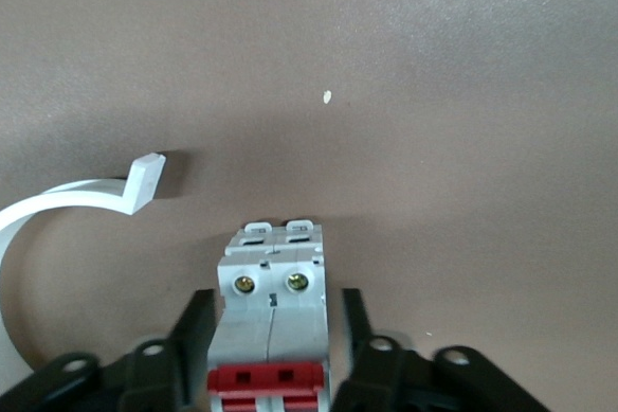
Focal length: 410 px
Q1. Current distance from fingertips to the white breaker at (x=272, y=318)?
a: 2.0 cm b: 5.6 cm c: 3.3 cm
A1. c

